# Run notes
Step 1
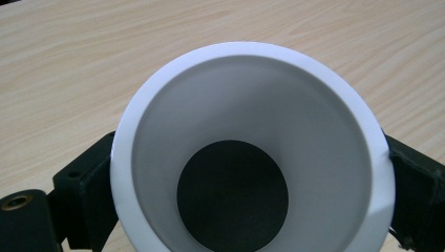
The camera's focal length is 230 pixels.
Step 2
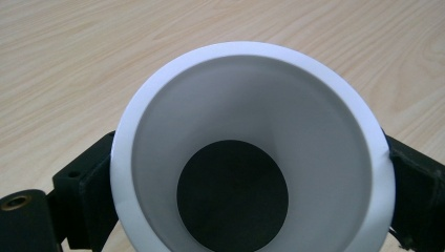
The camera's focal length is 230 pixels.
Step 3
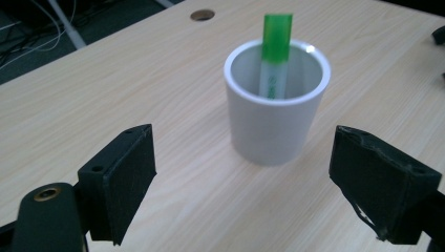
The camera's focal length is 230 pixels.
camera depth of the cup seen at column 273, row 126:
18 cm
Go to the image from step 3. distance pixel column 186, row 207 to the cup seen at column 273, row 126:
11 cm
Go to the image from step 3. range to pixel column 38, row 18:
176 cm
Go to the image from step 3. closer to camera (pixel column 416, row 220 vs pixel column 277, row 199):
Pixel column 416, row 220
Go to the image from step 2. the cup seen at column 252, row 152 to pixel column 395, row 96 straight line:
15 cm
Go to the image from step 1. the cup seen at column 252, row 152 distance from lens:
14 cm
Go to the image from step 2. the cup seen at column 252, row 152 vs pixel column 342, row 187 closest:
Pixel column 342, row 187
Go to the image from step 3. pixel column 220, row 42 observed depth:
39 cm
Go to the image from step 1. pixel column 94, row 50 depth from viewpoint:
21 cm
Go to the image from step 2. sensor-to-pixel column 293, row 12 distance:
24 cm
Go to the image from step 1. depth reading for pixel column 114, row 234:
14 cm
